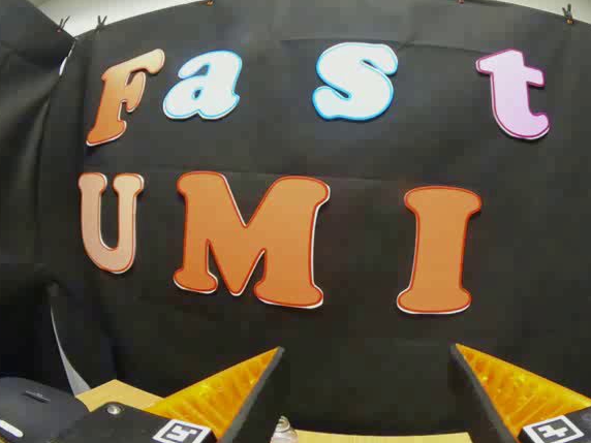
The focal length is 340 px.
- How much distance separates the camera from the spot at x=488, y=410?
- 0.078 metres
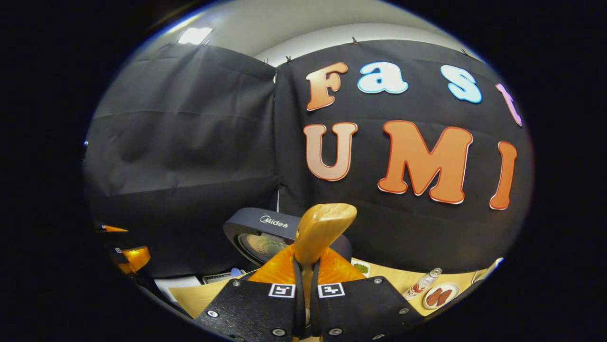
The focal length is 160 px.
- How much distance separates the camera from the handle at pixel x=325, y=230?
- 0.086 metres
